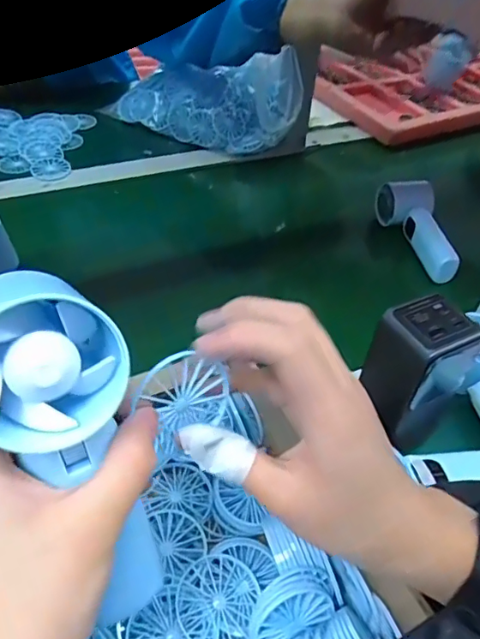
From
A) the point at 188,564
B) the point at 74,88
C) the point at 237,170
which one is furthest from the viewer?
the point at 74,88

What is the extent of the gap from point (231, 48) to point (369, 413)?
1.857 feet

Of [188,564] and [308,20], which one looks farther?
[308,20]

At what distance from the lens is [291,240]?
0.796 meters

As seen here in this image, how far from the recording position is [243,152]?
734 millimetres

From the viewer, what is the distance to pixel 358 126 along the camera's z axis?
0.823 meters

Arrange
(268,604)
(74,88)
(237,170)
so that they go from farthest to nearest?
(74,88) > (237,170) > (268,604)

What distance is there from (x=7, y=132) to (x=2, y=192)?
171 mm

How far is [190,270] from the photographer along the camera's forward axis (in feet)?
2.802

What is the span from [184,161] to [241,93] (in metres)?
0.126

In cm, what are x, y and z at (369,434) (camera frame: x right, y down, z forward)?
(5.7, 5.0, 22.1)

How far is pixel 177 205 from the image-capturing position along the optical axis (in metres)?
0.836

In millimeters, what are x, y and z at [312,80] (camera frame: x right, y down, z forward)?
(96, -318, 672)

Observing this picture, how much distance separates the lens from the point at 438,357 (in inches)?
12.40

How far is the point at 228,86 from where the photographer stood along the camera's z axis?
72.4 centimetres

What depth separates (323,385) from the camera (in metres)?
0.205

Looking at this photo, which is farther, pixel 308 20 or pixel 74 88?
pixel 74 88

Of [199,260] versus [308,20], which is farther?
[199,260]

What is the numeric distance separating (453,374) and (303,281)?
1.195 ft

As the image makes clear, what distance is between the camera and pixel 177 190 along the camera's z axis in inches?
32.34

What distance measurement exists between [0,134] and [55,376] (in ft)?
2.302

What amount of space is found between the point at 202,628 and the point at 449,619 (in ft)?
0.478

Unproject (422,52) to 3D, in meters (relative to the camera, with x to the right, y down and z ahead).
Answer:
(0.316, -0.464, 0.880)
